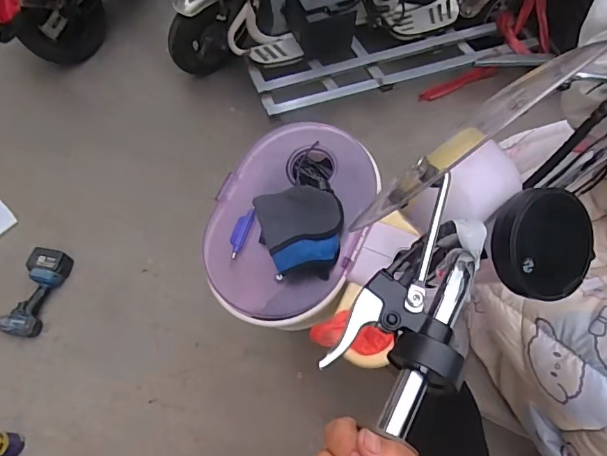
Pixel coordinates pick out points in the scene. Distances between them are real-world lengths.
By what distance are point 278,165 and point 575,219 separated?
19.27 inches

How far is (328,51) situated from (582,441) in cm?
146.1

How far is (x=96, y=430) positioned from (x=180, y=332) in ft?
1.114

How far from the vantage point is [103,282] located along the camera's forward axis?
1.527 metres

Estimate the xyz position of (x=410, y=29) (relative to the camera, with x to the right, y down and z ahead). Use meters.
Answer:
(0.434, -0.805, 1.851)

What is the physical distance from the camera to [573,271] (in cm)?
48.1

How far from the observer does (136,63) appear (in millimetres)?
2009

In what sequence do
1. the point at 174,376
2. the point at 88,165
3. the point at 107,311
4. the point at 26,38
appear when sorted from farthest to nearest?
the point at 26,38, the point at 88,165, the point at 107,311, the point at 174,376

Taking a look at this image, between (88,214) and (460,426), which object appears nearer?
(460,426)

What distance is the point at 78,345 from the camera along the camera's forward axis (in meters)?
1.404

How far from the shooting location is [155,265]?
5.063ft

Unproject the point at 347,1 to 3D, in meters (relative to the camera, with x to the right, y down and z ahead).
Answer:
(0.153, -0.797, 1.602)

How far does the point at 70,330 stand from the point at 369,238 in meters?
1.111

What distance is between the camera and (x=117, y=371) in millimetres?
1342

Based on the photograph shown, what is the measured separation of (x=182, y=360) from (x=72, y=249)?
0.576 meters

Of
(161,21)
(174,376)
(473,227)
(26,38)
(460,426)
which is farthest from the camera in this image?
(161,21)

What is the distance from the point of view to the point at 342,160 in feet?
2.659

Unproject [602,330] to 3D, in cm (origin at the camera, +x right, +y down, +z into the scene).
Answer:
(41.6, 14.2, 63.4)

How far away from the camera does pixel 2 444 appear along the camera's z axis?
118.4cm

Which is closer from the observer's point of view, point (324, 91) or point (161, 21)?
point (324, 91)

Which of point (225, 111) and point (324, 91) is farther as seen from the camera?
point (225, 111)

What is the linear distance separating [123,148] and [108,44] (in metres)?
0.650

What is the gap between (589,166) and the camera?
511 mm
